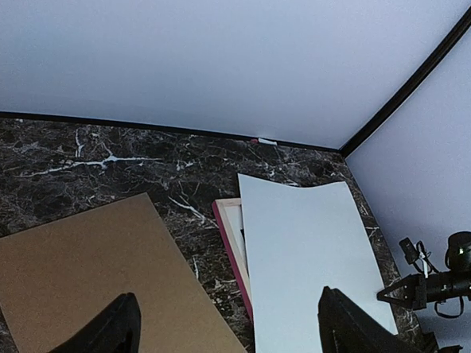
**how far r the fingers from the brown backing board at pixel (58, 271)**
14.0 in

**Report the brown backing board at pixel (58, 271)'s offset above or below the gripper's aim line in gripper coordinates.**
down by 7.5 in

